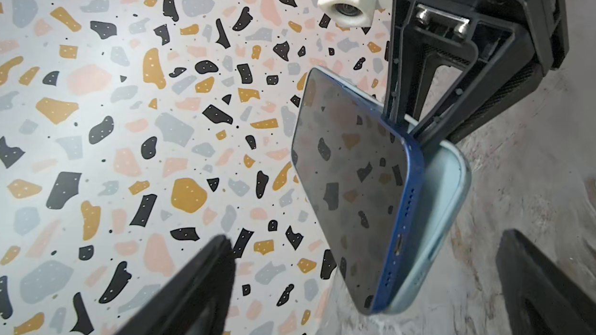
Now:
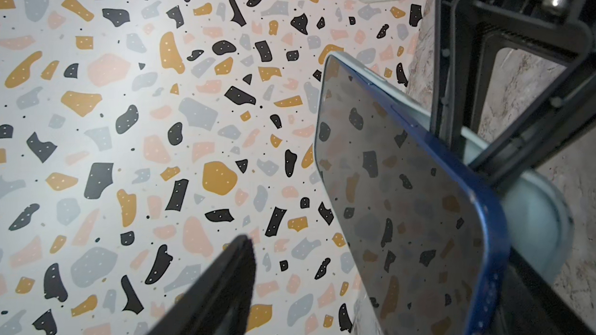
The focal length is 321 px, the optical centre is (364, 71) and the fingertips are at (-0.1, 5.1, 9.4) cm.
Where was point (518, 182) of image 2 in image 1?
[439, 150]
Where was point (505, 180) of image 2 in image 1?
[429, 145]
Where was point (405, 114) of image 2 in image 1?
[367, 105]
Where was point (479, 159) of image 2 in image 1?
[413, 132]
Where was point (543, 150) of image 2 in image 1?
[452, 125]
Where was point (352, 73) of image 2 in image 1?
[328, 79]
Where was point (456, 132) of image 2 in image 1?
[400, 116]
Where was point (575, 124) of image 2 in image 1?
[472, 108]
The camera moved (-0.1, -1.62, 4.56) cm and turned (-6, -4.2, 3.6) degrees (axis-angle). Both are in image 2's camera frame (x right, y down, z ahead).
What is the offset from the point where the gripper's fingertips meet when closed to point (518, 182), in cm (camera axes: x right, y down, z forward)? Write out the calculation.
Match in image 1: (439, 150)
Lens distortion: small
Corrected for the turn = (439, 150) rotated by (6, 4.2, -3.6) degrees = (466, 111)
Parallax in y = 111 − 182 = -71 px
Pixels from centre = 111 − 71 = 40 px
Depth = (focal length × move down − pixels from centre × move ahead) / parallax = (321 × (-1.62) − 40 × 4.56) / (-71) = (-520.02 − 182.4) / (-71) = -702.42 / (-71) = 9.9 cm
Right of the camera ≈ 4.8 cm
Down from the camera ≈ 3.2 cm
From the fingertips = (right, down, depth) − fingertips = (4.8, 3.2, 9.9) − (-0.1, 5.1, 9.4) = (4.9, -1.9, 0.5) cm
Between the fingers? maybe
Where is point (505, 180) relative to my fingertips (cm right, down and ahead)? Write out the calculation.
Match in image 1: (429, 145)
Lens distortion: small
Corrected for the turn = (429, 145) rotated by (6, 4.2, -3.6) degrees = (456, 106)
Parallax in y = 106 − 180 = -74 px
Pixels from centre = 106 − 71 = 35 px
Depth = (focal length × move down − pixels from centre × move ahead) / parallax = (321 × (-1.62) − 35 × 4.56) / (-74) = (-520.02 − 159.6) / (-74) = -679.62 / (-74) = 9.2 cm
Right of the camera ≈ 4.0 cm
Down from the camera ≈ 2.9 cm
From the fingertips = (right, down, depth) − fingertips = (4.0, 2.9, 9.2) − (-0.1, 5.1, 9.4) = (4.1, -2.2, -0.2) cm
Between the fingers? no
